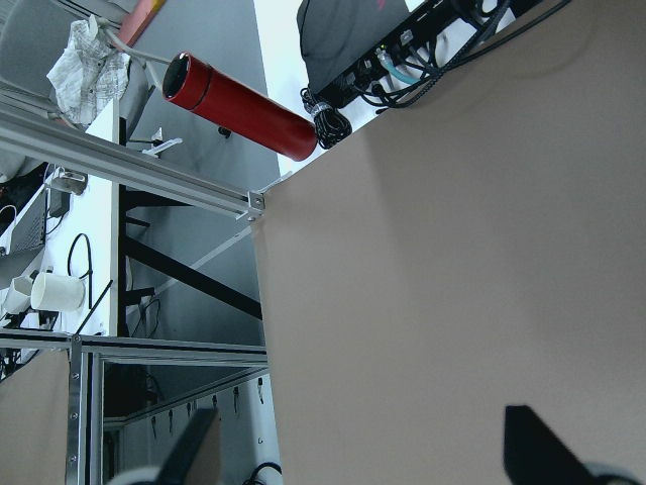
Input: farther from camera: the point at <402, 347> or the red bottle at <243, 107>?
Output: red bottle at <243, 107>
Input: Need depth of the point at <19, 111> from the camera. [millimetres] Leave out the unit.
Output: 488
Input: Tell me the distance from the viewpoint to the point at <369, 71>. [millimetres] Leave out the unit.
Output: 581
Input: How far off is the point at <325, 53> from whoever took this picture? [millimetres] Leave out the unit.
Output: 628
